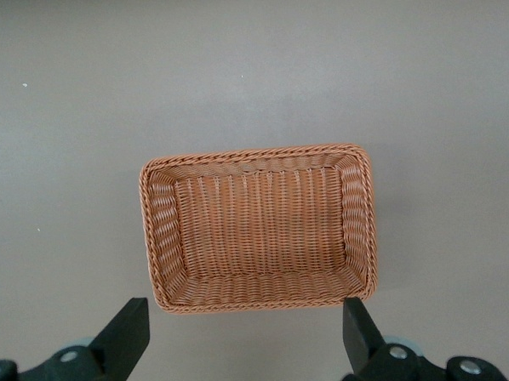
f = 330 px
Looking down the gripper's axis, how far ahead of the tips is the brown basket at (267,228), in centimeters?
38 centimeters
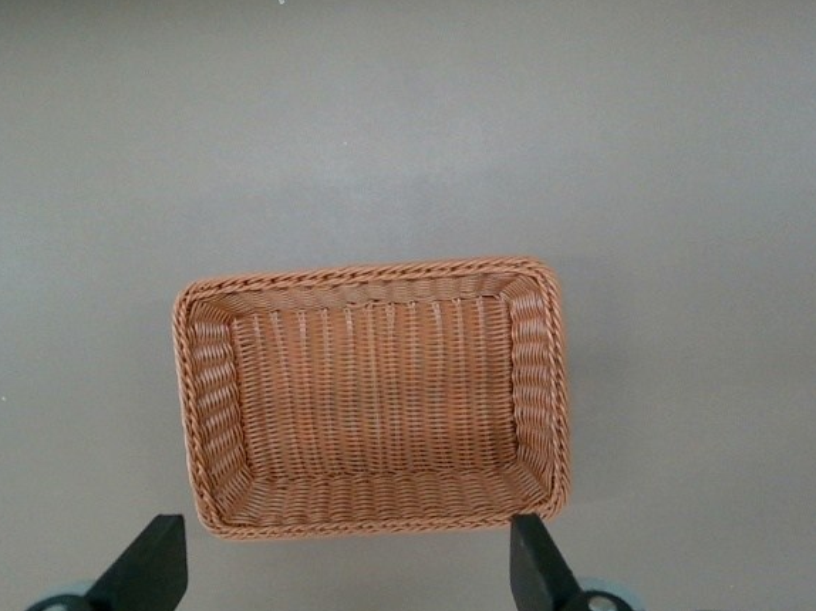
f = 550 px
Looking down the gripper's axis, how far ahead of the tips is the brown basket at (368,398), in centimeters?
38 centimeters
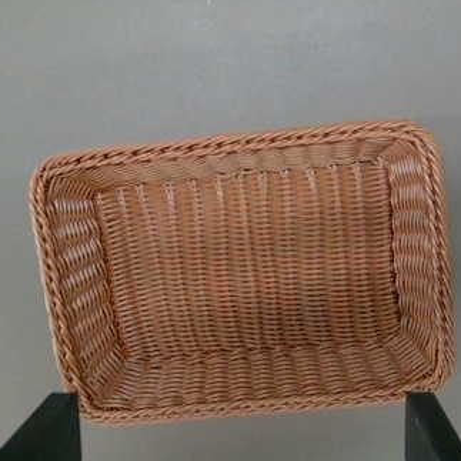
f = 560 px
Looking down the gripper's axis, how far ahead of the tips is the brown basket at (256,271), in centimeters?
36 centimeters
